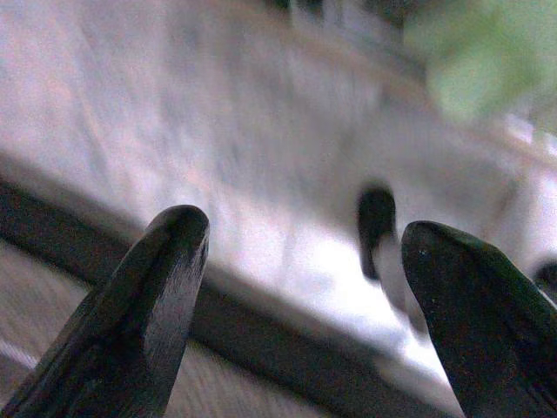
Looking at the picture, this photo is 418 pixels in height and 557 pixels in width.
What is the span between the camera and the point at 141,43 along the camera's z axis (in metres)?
0.633

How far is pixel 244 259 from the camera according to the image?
0.680 m

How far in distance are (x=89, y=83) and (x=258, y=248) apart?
444mm

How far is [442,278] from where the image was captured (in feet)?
0.272

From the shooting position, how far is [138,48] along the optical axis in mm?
635

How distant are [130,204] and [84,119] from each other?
181 mm

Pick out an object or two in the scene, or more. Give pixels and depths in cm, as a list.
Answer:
- floor (174, 130): 65.7 cm

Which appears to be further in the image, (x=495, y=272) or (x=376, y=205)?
(x=376, y=205)

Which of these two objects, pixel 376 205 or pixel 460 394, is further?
pixel 376 205

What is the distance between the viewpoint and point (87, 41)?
0.644 metres

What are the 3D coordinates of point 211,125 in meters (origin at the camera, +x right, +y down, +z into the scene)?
(-0.128, -0.151, 0.646)

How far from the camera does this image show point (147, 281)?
0.066 metres

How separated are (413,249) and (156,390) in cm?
7.1

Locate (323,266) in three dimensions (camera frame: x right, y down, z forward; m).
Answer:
(0.077, 0.110, 0.666)

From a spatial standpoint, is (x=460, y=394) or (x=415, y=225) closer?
(x=460, y=394)

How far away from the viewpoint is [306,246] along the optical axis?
664 mm

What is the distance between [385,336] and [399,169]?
1.049ft

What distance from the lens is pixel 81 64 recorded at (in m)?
0.653
